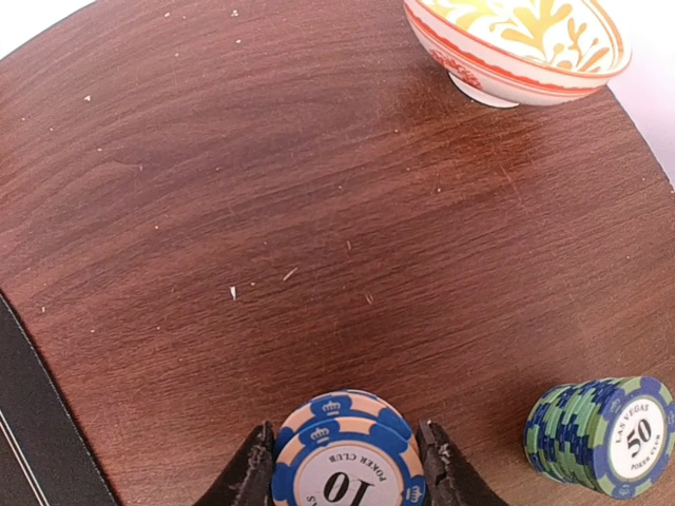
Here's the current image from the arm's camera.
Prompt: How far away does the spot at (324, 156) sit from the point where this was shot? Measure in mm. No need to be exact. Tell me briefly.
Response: Close to 156 mm.

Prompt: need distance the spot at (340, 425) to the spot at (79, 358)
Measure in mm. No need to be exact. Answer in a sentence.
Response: I'd say 126 mm.

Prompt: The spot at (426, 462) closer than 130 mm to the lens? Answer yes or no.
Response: Yes.

